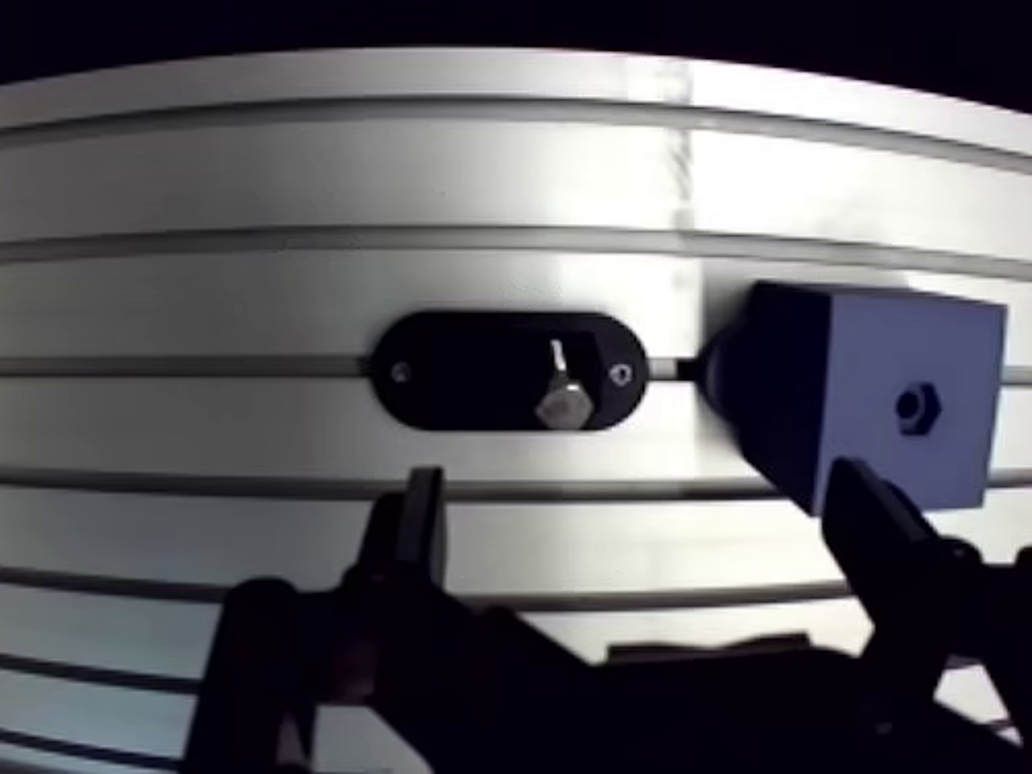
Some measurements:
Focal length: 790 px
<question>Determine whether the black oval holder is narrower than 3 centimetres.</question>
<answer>No</answer>
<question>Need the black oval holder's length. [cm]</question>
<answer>10.7 centimetres</answer>
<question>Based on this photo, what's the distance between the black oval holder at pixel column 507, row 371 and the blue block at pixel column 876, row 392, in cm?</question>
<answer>13.1 centimetres</answer>
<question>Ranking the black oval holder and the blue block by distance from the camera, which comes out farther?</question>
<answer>The black oval holder</answer>
